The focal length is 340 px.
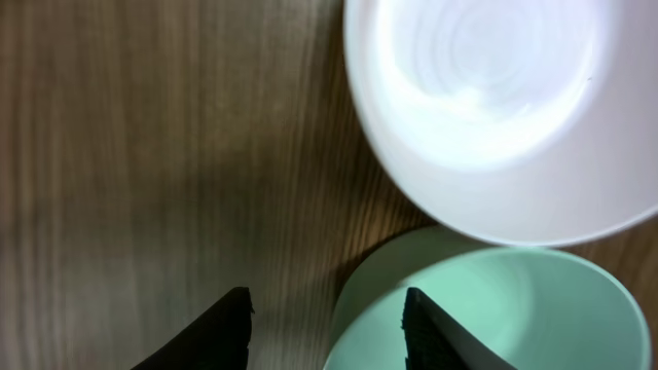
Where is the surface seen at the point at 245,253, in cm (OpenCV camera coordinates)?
(-3.7, 2.9, 14.5)

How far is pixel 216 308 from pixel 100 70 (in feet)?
0.32

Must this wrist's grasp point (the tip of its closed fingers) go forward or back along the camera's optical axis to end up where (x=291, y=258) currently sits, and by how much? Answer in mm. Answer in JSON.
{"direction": "forward", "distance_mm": 53}

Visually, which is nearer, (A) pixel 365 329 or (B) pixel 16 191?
(B) pixel 16 191

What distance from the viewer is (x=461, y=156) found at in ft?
0.45

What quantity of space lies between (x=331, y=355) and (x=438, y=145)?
0.291 ft

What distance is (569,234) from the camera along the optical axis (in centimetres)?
10.2

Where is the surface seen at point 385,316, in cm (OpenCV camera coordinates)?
(2.7, 6.3, 16.2)

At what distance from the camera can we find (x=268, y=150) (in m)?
0.13

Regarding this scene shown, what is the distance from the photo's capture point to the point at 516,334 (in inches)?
6.51

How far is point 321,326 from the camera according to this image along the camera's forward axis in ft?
0.53

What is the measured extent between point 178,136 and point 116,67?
31mm

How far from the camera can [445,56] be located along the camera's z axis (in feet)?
0.42

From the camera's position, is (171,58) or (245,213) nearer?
(171,58)

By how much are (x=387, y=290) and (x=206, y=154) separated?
0.09 m

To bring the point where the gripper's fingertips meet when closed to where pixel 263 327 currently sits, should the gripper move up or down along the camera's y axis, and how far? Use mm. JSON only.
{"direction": "down", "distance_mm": 34}

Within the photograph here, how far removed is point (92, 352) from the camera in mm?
154

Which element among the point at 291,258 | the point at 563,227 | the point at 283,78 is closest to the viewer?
the point at 563,227

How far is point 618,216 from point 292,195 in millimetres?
111

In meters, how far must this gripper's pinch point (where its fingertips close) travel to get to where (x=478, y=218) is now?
0.06

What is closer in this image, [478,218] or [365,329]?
[478,218]

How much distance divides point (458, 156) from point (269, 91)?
0.08 meters

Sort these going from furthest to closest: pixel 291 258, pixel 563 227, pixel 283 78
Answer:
pixel 291 258 → pixel 283 78 → pixel 563 227

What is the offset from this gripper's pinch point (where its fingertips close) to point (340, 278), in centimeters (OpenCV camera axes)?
(0.6, 0.9, 5.8)

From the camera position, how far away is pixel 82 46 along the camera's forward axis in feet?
0.38

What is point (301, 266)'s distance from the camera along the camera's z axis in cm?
15.0

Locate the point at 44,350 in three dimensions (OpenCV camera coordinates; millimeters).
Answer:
(-131, 76, 151)
